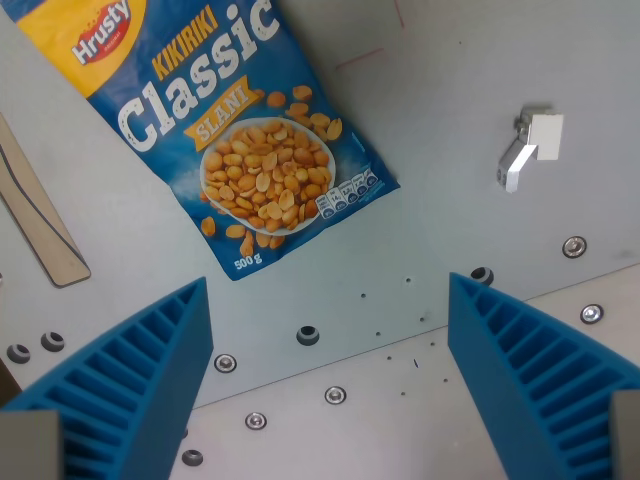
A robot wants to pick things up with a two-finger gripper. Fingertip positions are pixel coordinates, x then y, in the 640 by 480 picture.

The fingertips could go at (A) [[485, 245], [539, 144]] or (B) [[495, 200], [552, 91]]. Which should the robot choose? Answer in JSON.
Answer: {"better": "B", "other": "finger_hits_object"}

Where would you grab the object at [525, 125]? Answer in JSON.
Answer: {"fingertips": [[494, 141], [564, 158]]}

